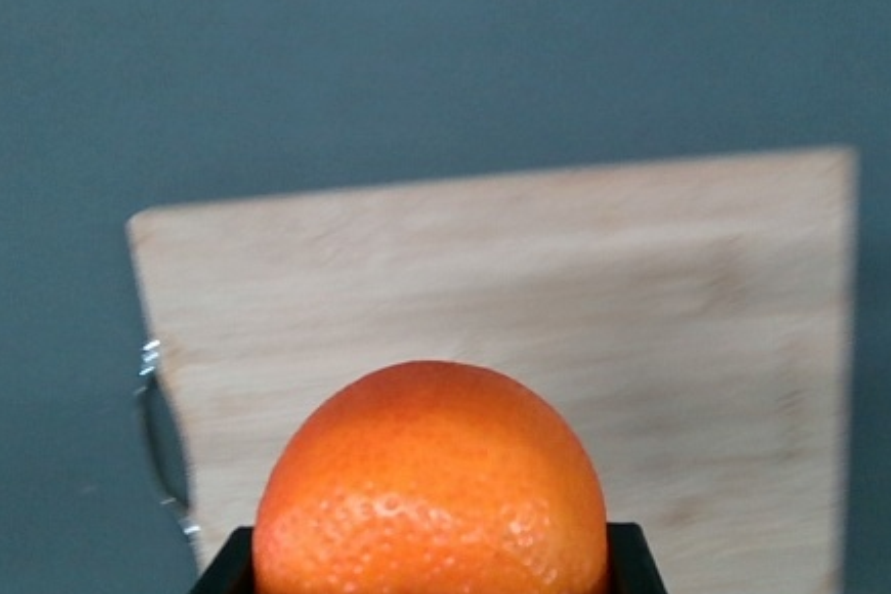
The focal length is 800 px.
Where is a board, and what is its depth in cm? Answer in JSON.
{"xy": [650, 365], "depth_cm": 38.3}
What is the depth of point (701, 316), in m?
0.38
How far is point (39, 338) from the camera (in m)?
0.39
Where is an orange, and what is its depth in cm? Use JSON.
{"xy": [431, 564], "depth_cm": 12.4}
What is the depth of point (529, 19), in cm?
35.4
